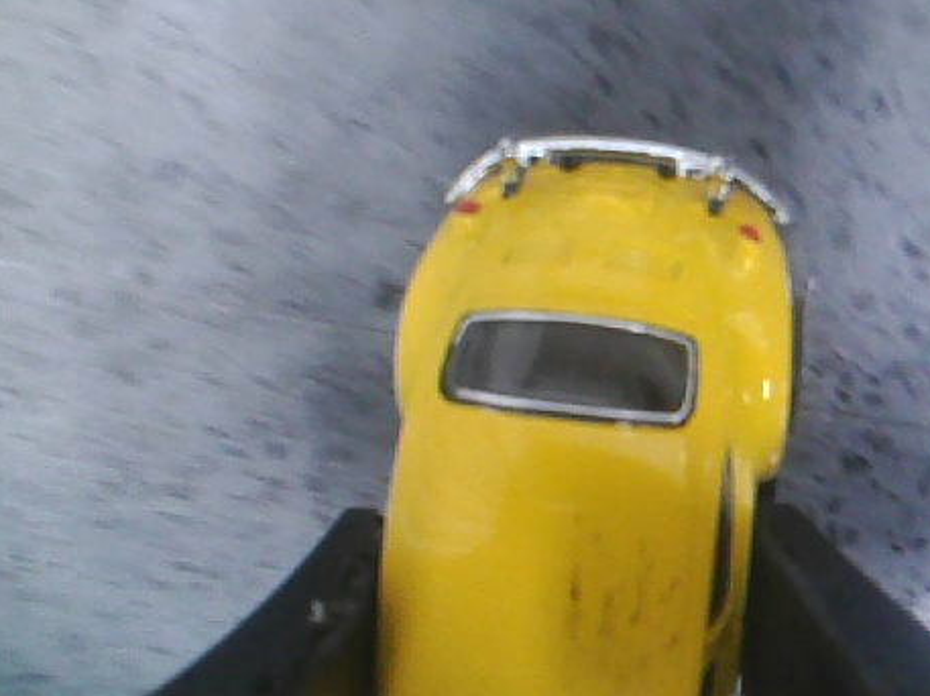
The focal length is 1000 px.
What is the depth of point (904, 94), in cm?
12.4
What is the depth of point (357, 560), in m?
0.10
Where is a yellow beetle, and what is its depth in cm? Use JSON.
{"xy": [595, 357], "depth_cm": 9.8}
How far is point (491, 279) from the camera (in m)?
0.10
